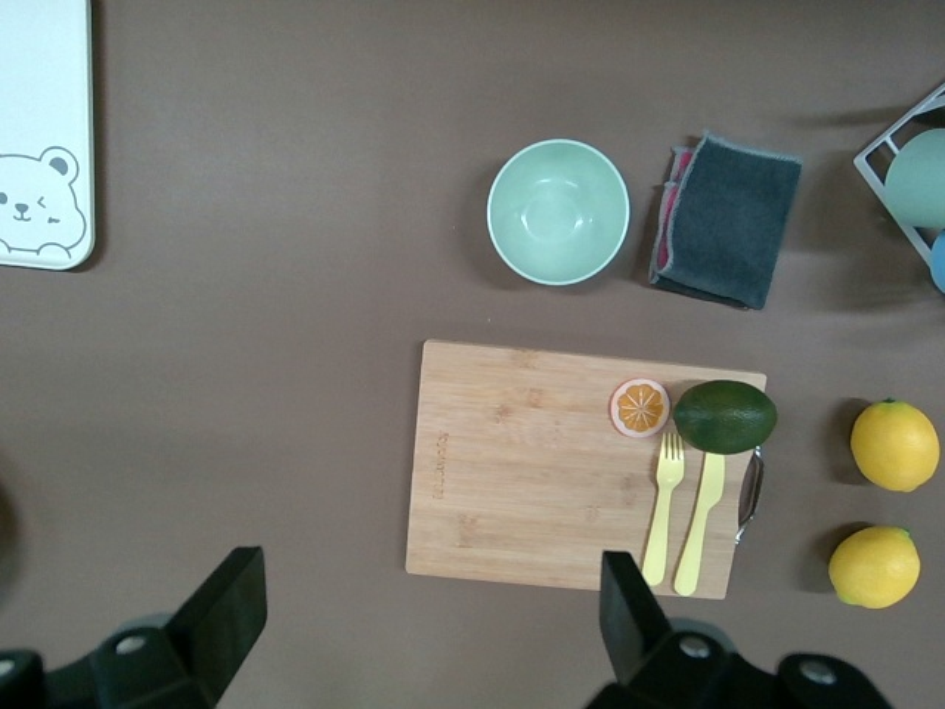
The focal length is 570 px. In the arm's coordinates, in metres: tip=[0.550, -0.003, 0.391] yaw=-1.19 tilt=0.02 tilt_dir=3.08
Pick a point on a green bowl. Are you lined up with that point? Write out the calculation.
Green bowl: pixel (558, 200)
Going straight down, the gripper lands at: (464, 365)
Error right in the image ≈ 0.087 m
Error up in the image ≈ 0.150 m
Image right, in the arm's axes = (cos(yaw), sin(yaw)) = (cos(-1.19), sin(-1.19)) = (0.372, -0.928)
Image up, in the arm's axes = (-sin(yaw), cos(yaw)) = (0.928, 0.372)
Move = error right × image right + error up × image up = 0.087 × (0.372, -0.928) + 0.150 × (0.928, 0.372) = (0.172, -0.025) m
Target = tip + move = (0.550, -0.003) + (0.172, -0.025) = (0.722, -0.028) m
Length of the move = √(0.172² + (-0.025)²) = 0.174 m
Lined up (within 0.02 m)? 0.174 ≥ 0.02, so no
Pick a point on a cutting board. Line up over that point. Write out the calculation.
Cutting board: pixel (529, 486)
Going straight down, the gripper lands at: (464, 365)
Error right in the image ≈ 0.062 m
Error up in the image ≈ -0.121 m
Image right, in the arm's axes = (cos(yaw), sin(yaw)) = (cos(-1.19), sin(-1.19)) = (0.372, -0.928)
Image up, in the arm's axes = (-sin(yaw), cos(yaw)) = (0.928, 0.372)
Move = error right × image right + error up × image up = 0.062 × (0.372, -0.928) + (-0.121) × (0.928, 0.372) = (-0.089, -0.103) m
Target = tip + move = (0.550, -0.003) + (-0.089, -0.103) = (0.461, -0.106) m
Length of the move = √((-0.089)² + (-0.103)²) = 0.136 m
Already lined up (within 0.02 m)? 0.136 ≥ 0.02, so no
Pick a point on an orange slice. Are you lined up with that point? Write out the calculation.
Orange slice: pixel (641, 399)
Going straight down, the gripper lands at: (464, 365)
Error right in the image ≈ 0.167 m
Error up in the image ≈ -0.034 m
Image right, in the arm's axes = (cos(yaw), sin(yaw)) = (cos(-1.19), sin(-1.19)) = (0.372, -0.928)
Image up, in the arm's axes = (-sin(yaw), cos(yaw)) = (0.928, 0.372)
Move = error right × image right + error up × image up = 0.167 × (0.372, -0.928) + (-0.034) × (0.928, 0.372) = (0.031, -0.168) m
Target = tip + move = (0.550, -0.003) + (0.031, -0.168) = (0.581, -0.171) m
Length of the move = √(0.031² + (-0.168)²) = 0.171 m
Lined up (within 0.02 m)? 0.171 ≥ 0.02, so no
